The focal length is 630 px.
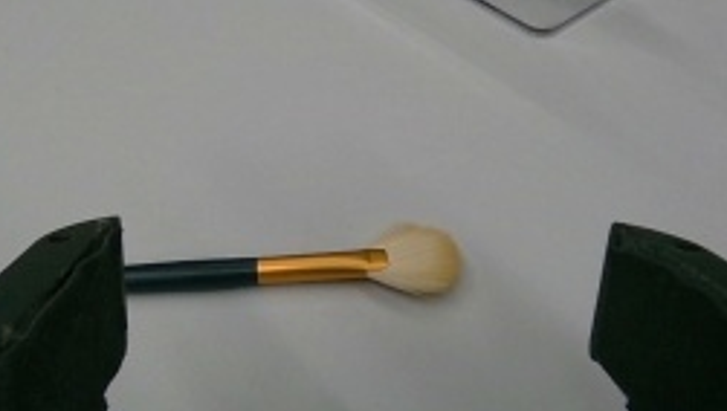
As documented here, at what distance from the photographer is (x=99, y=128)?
20.8 cm

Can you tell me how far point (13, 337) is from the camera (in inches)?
2.40

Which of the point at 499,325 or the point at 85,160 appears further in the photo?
the point at 85,160

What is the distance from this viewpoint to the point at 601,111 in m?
0.225

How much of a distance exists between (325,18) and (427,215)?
4.14 inches

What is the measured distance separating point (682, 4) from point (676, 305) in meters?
0.228

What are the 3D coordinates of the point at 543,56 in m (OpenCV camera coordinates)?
(0.066, -0.056, 0.243)

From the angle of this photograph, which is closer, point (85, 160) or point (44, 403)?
point (44, 403)

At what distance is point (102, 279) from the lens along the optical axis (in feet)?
0.267

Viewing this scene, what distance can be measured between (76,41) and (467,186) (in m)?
0.161

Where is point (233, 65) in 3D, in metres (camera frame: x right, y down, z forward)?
(-0.049, -0.053, 0.232)

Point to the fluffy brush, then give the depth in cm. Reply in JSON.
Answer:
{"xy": [265, 267], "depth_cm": 16.8}

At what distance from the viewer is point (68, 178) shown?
19.3cm

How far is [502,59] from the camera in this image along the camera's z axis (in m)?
0.241

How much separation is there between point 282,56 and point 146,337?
0.400ft

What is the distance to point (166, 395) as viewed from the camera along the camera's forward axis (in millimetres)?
151

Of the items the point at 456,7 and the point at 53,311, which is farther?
the point at 456,7

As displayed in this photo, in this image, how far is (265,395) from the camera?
0.503ft
